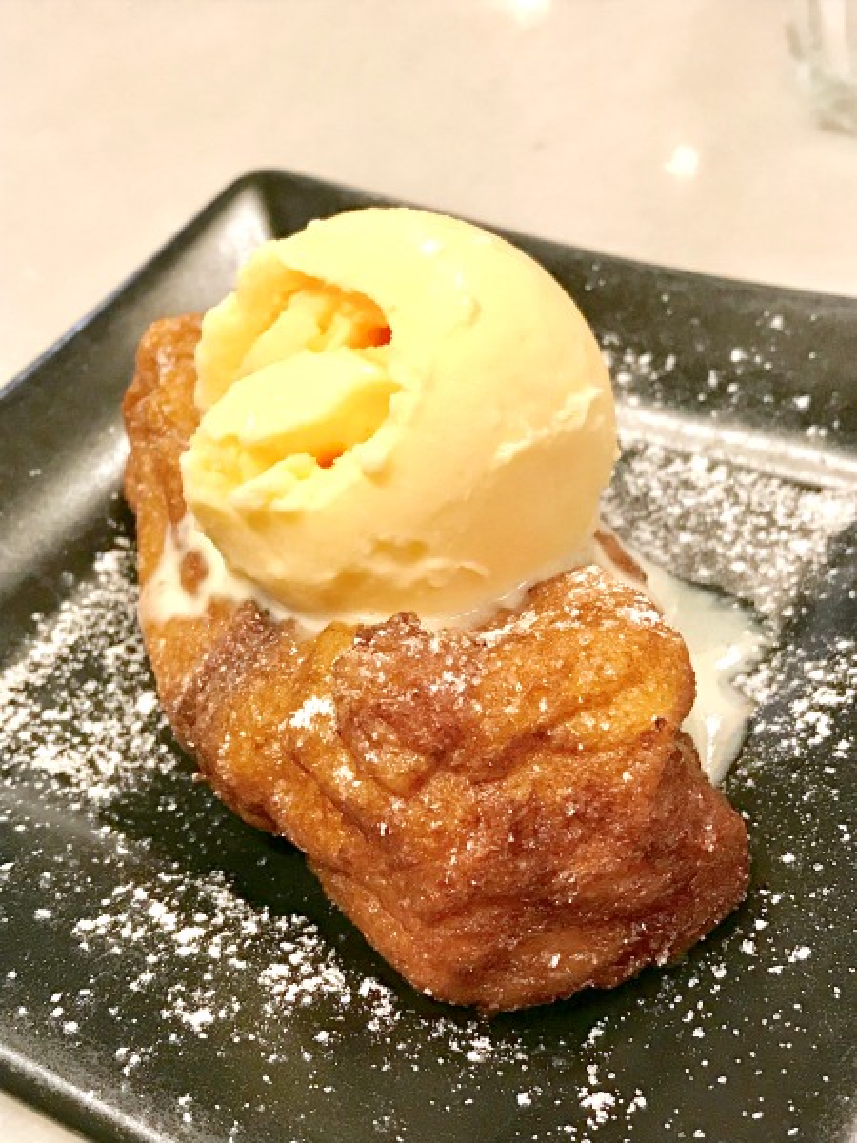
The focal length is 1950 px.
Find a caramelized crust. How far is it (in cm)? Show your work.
Location: (450, 759)
Edges: (130, 501), (701, 936)
Size in the image = √((701 - 130)² + (936 - 501)²) = 718 px
Actual size ≈ 9.3 cm
Depth = focal length × actual size / size in the image = 1950 × 9.3 / 718 = 25.3 cm
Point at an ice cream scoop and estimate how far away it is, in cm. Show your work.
Location: (398, 421)
Edges: (200, 410), (612, 433)
Size in the image = √((612 - 200)² + (433 - 410)²) = 413 px
Actual size ≈ 5.7 cm
Depth = focal length × actual size / size in the image = 1950 × 5.7 / 413 = 26.9 cm
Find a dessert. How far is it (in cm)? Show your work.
Location: (423, 610)
Edges: (269, 250), (577, 987)
Size in the image = √((577 - 269)² + (987 - 250)²) = 799 px
Actual size ≈ 10.9 cm
Depth = focal length × actual size / size in the image = 1950 × 10.9 / 799 = 26.6 cm
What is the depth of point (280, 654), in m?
0.28
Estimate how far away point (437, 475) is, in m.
0.26
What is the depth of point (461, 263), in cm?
27.2
